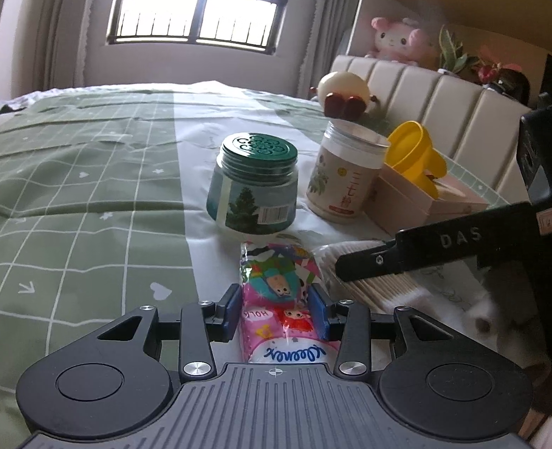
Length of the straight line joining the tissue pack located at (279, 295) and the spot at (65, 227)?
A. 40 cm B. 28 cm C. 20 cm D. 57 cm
C.
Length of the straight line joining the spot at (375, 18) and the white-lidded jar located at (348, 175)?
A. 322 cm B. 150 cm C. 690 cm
B.
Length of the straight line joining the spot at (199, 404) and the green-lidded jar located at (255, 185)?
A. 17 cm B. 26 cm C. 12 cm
A.
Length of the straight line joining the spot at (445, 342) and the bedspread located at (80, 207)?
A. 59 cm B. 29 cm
B.
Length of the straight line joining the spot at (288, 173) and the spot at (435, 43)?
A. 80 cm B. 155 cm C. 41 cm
B.
